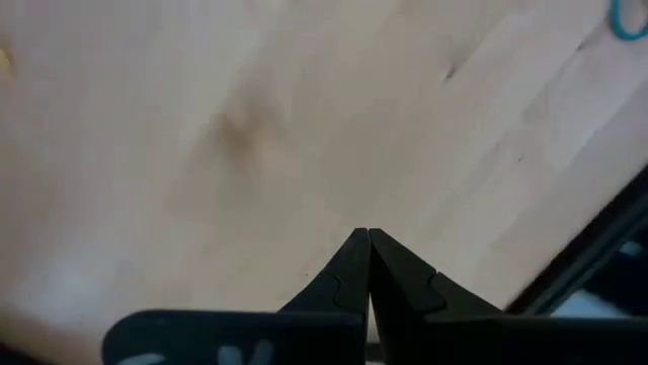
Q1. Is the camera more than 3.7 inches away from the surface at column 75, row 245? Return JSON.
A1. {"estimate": true}

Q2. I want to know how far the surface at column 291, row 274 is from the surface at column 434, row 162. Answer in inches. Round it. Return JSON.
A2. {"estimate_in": 4}

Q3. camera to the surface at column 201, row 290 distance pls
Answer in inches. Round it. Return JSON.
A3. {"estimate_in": 8}

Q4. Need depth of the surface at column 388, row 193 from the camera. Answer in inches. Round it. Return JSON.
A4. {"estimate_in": 8}

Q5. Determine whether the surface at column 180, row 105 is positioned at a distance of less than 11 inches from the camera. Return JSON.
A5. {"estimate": true}

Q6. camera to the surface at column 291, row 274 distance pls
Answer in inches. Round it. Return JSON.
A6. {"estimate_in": 8}

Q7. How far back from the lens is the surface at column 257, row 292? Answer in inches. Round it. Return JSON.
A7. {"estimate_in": 8}

